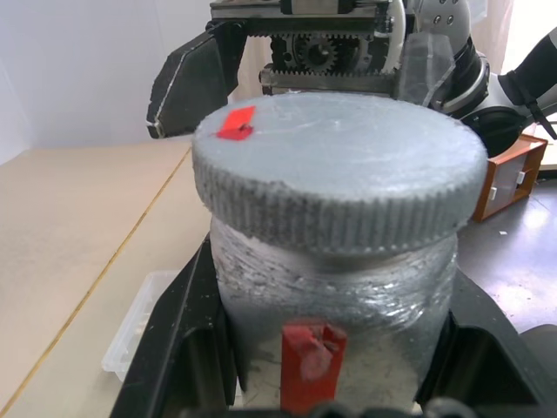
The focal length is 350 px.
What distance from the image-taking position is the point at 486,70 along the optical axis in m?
0.271

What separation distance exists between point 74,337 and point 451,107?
381mm

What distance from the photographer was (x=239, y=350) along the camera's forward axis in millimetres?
66

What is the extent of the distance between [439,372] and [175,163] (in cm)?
59.9

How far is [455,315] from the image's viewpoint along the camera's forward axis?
62mm

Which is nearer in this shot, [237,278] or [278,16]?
[237,278]

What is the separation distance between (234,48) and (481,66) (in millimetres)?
227

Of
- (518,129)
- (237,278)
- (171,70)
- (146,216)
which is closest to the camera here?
(237,278)

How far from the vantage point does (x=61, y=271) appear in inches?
15.13

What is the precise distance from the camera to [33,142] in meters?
0.778

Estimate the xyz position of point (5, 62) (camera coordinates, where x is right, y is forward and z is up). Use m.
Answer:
(-0.573, 0.712, 0.312)

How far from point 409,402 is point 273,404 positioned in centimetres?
2.7

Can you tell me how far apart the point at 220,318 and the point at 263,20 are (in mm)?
116

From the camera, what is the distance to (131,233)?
44.1cm

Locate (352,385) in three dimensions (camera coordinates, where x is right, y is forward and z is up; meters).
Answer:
(0.013, 0.061, -0.032)

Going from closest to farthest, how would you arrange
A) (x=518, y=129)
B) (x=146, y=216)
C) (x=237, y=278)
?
(x=237, y=278) → (x=518, y=129) → (x=146, y=216)

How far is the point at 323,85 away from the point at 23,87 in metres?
0.863

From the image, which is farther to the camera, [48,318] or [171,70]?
[48,318]

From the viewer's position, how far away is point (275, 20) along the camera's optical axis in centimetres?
13.0

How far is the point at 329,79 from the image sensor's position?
13.6 centimetres

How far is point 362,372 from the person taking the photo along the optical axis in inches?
2.37

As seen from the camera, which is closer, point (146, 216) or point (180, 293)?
point (180, 293)

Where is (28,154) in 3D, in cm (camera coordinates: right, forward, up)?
(-56.0, 75.8, 12.5)
